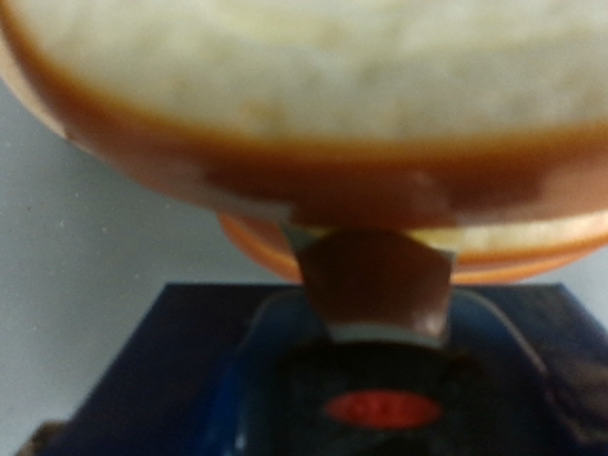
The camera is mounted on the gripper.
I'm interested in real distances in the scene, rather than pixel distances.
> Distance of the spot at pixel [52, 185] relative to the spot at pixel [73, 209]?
0.8cm.
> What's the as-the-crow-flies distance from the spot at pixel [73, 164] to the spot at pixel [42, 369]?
5.0cm.
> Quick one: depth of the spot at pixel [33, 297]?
14.1cm.
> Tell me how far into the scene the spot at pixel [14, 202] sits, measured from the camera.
14.3cm.
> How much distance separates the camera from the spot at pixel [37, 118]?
14.4cm.
